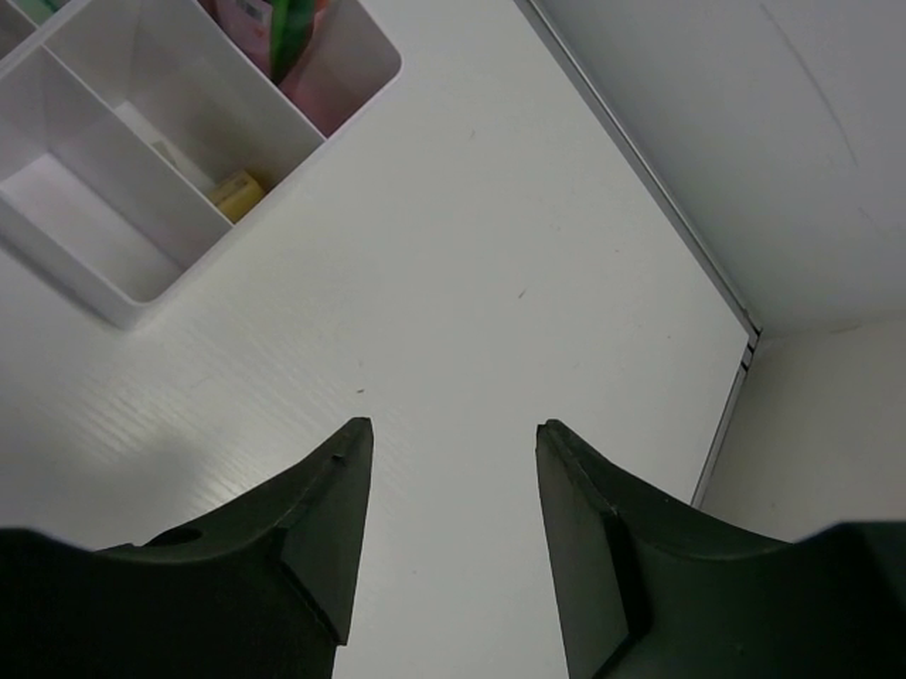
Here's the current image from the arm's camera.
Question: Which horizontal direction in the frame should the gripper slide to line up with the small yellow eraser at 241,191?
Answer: left

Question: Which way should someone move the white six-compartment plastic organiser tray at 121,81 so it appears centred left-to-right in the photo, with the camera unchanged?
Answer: right

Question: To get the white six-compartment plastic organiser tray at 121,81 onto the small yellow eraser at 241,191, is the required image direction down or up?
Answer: down

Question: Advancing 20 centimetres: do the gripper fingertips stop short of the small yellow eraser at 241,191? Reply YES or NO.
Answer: NO

